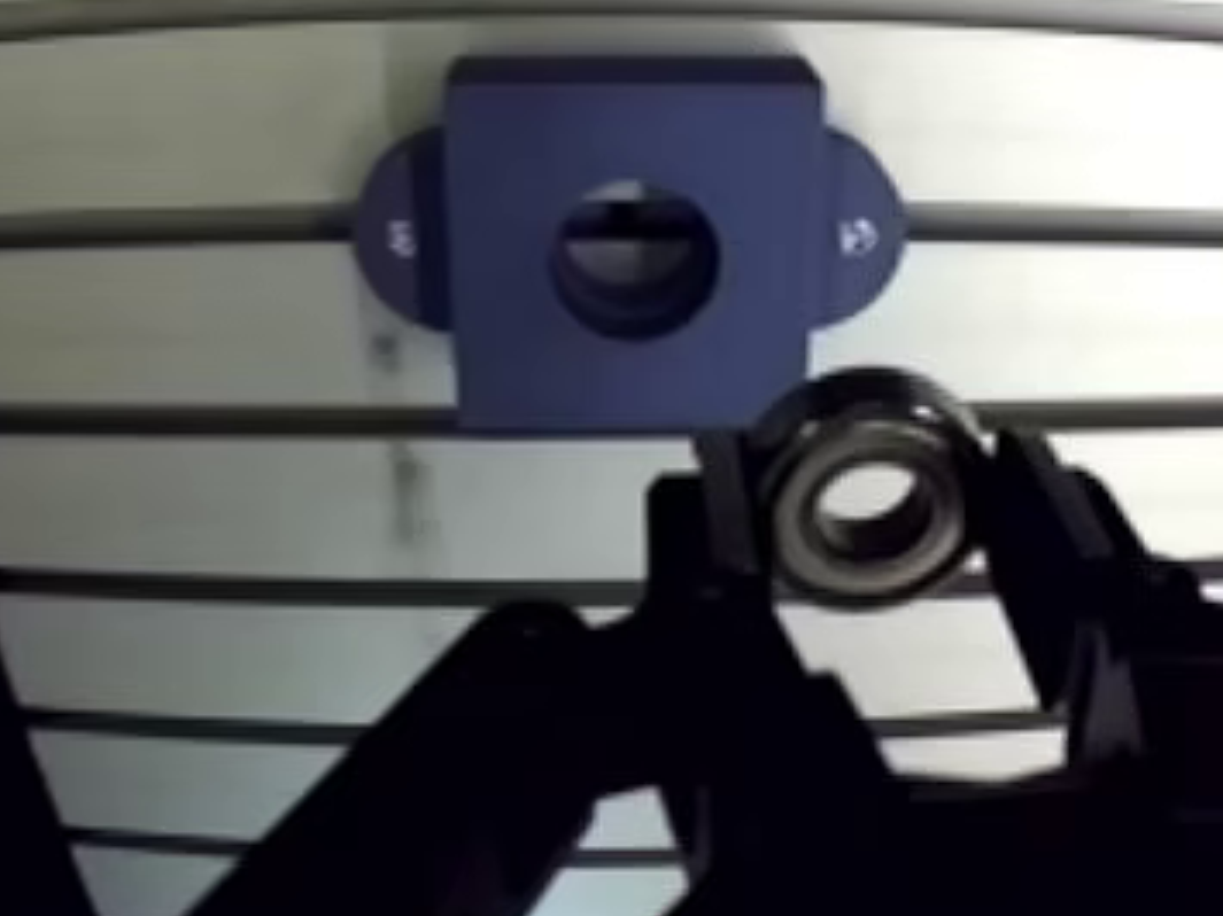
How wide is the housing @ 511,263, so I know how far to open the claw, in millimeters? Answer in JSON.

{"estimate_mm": 79}

